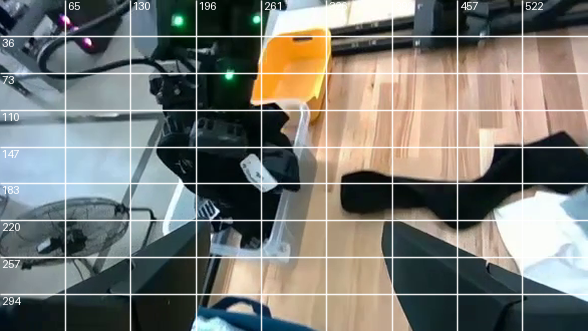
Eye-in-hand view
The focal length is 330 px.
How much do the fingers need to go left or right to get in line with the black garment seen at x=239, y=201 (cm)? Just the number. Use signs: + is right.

-5.2

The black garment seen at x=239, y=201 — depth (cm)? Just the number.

44.4

